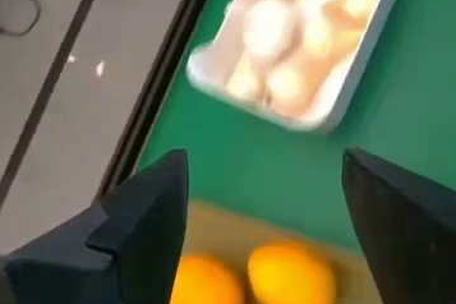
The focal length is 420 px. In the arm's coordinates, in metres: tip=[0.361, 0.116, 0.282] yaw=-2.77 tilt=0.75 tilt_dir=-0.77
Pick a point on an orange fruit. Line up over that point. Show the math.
Orange fruit: pixel (293, 281)
Spot straight below the gripper: (358, 220)
Error right in the image ≈ -0.050 m
Error up in the image ≈ -0.048 m
Image right, in the arm's axes = (cos(yaw), sin(yaw)) = (cos(-2.77), sin(-2.77)) = (-0.932, -0.363)
Image up, in the arm's axes = (-sin(yaw), cos(yaw)) = (0.363, -0.932)
Move = error right × image right + error up × image up = -0.050 × (-0.932, -0.363) + (-0.048) × (0.363, -0.932) = (0.029, 0.063) m
New position = tip + move = (0.361, 0.116) + (0.029, 0.063) = (0.390, 0.179) m
Distance to move = √(0.029² + 0.063²) = 0.069 m
Lined up before the move (within 0.02 m)? 0.069 ≥ 0.02, so no
